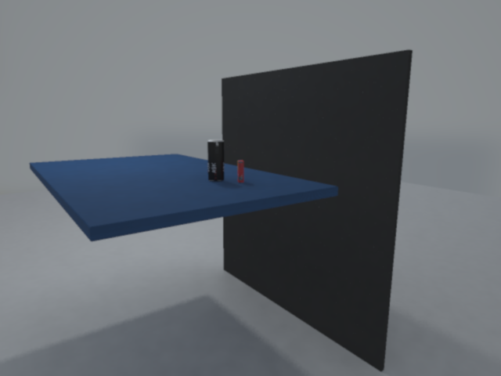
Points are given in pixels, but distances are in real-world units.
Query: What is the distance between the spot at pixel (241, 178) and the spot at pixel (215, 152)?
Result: 4.6 inches.
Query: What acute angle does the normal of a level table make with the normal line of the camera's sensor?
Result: 79°.
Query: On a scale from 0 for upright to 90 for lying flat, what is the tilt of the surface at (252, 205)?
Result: 1°.
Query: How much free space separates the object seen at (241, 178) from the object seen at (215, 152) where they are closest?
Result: 1.7 inches.
